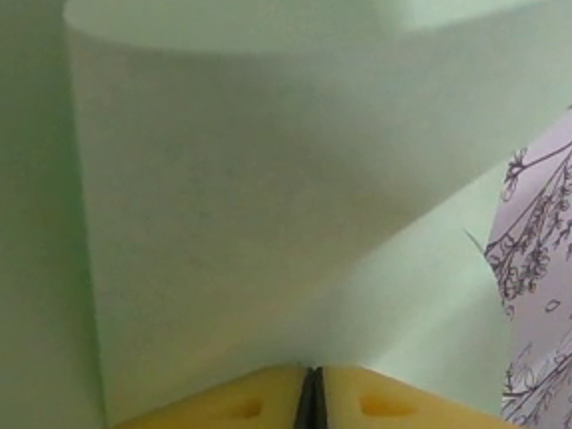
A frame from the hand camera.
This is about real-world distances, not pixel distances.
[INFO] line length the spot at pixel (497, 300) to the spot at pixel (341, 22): 7.0 centimeters
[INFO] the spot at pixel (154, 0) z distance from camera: 5.7 centimeters
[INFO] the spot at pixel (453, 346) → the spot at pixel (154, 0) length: 7.9 centimeters
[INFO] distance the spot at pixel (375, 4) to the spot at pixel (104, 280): 3.5 centimeters
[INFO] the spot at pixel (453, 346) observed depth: 11.8 centimeters
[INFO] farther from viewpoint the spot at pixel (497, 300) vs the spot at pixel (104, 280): the spot at pixel (497, 300)
